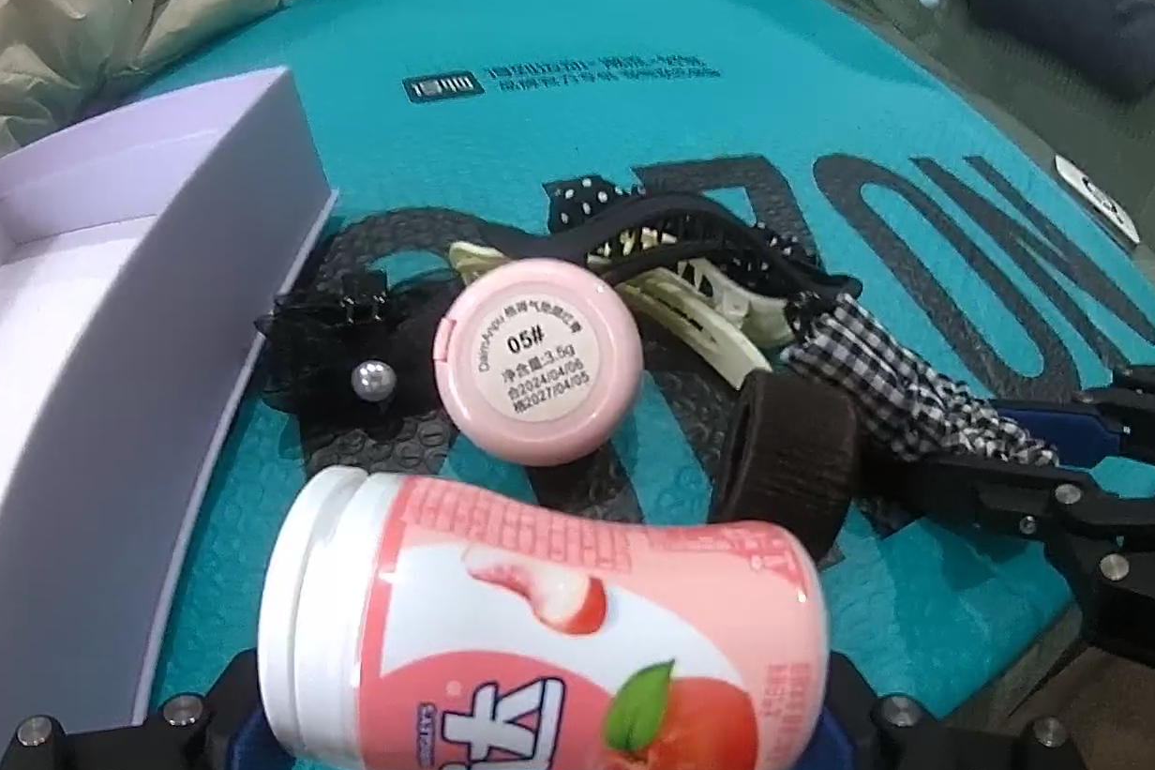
Input: Is the pink round compact slimmer than 0.1 meters? (yes/no)
Output: yes
Input: For the pink peach gum bottle to reach the pink round compact, which depth direction relative to the camera is needed: farther or closer?
Output: farther
